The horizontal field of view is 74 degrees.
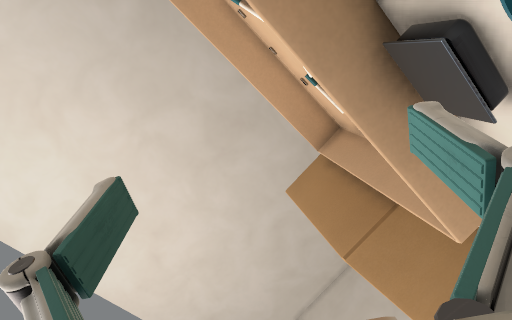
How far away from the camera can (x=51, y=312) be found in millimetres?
97

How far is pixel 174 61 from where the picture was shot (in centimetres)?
218.0

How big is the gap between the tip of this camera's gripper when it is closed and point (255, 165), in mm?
2349

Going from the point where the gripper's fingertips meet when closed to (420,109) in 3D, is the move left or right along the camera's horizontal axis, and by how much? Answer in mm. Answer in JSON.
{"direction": "right", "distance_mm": 69}

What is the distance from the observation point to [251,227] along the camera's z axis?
2664 millimetres

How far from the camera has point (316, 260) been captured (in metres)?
2.91

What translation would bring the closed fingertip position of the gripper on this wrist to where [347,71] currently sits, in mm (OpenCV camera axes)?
(104, -105, 226)

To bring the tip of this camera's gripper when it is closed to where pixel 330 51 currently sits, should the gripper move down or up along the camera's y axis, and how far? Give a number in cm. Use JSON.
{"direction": "up", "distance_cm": 12.5}

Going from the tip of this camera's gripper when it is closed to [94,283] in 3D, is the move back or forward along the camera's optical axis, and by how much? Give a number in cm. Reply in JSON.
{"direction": "back", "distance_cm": 3.6}

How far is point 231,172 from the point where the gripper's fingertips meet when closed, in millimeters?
2328

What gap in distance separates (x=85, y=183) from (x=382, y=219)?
208.8 centimetres

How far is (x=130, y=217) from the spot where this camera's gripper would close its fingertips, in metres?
0.07

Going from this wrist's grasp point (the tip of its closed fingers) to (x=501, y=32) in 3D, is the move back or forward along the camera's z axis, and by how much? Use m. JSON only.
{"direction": "forward", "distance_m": 0.114}

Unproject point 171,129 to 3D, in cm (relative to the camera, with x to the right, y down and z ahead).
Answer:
(-57.2, -20.6, 229.9)

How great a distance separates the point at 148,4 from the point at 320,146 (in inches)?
63.24

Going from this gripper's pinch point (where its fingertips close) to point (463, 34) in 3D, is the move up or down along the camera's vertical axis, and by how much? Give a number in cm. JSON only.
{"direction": "up", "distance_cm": 11.3}

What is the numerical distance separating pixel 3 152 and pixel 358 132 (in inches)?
85.93

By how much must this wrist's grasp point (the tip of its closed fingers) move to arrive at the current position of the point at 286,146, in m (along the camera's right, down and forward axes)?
(0.224, -0.102, 2.364)

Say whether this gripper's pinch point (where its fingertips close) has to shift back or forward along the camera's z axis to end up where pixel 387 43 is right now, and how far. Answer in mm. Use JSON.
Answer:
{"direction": "forward", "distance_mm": 194}

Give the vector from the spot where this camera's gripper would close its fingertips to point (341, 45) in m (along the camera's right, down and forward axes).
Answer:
(0.094, -0.132, 0.215)
